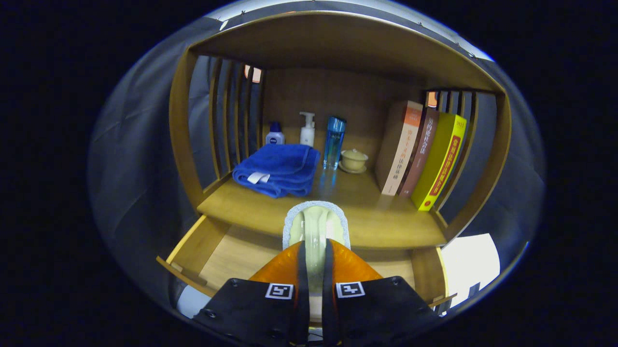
camera-nearest of the spot at column 439, row 247 and the cabinet seen at column 337, row 120: The spot at column 439, row 247
more remote of the spot at column 346, row 80 and the spot at column 369, row 251: The spot at column 346, row 80
measured depth of the spot at column 210, row 253: 28.0 cm
the spot at column 181, row 159 z-depth: 22.0 cm
line length the cabinet seen at column 337, row 120 to the spot at column 346, row 80: 17.9 cm
the spot at column 243, row 268 to the spot at column 181, row 159 dist: 29.2 cm
real distance the spot at column 210, row 253 to the spot at column 369, row 251: 39.6 cm
estimated depth of the spot at column 281, row 231: 26.3 cm
